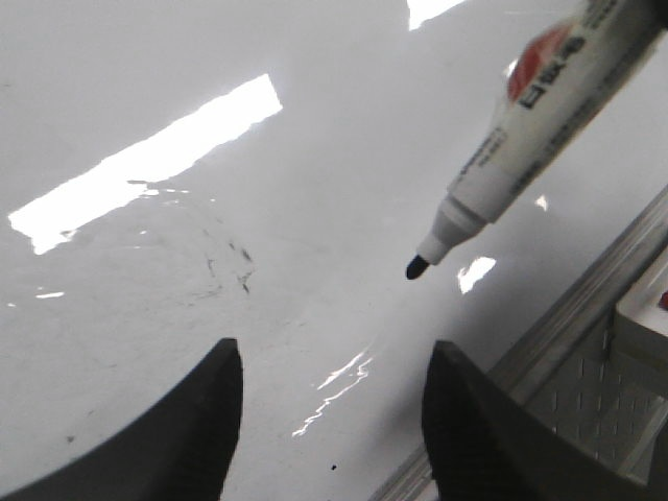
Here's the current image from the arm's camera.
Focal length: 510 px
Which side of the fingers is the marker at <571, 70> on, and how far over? Right 5.3 cm.
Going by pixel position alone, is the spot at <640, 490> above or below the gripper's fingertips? Below.
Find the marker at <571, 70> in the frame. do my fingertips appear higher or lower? Lower.
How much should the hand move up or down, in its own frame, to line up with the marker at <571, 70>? Up 6.4 cm.
